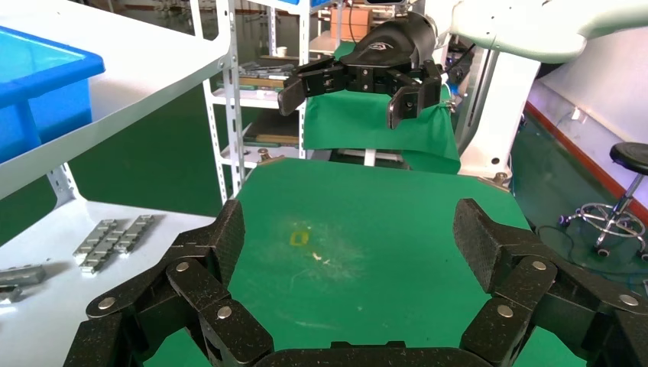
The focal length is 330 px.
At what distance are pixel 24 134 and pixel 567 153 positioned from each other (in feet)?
11.040

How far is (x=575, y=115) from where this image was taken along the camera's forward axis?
270.1 cm

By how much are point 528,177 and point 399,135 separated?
5.360 feet

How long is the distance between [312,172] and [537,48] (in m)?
0.471

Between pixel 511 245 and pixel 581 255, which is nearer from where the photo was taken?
pixel 511 245

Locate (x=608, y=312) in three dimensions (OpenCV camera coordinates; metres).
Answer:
(0.077, 0.034, 0.090)

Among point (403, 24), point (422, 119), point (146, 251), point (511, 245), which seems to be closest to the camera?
point (511, 245)

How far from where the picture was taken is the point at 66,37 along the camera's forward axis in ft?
1.548

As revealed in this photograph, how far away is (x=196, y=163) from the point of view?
2150 millimetres

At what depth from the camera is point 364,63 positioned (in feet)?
1.068

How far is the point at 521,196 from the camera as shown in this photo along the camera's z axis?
2180 mm

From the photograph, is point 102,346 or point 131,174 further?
point 131,174

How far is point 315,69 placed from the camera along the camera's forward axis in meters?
0.336

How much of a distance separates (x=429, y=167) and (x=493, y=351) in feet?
4.187

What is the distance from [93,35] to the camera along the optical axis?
48.8cm

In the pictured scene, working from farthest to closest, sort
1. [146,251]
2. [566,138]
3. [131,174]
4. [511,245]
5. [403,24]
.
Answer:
1. [566,138]
2. [131,174]
3. [146,251]
4. [403,24]
5. [511,245]

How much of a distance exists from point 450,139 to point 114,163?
6.618ft

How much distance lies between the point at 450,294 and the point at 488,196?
1.015 feet

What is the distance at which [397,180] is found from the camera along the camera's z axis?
2.486 ft

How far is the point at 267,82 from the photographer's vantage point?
146.6cm

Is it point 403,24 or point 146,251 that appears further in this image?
point 146,251

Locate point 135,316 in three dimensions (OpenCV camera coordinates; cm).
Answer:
(-5.3, 3.7, 9.3)

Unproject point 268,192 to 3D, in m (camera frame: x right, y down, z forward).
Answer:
(-0.116, 0.009, 0.687)
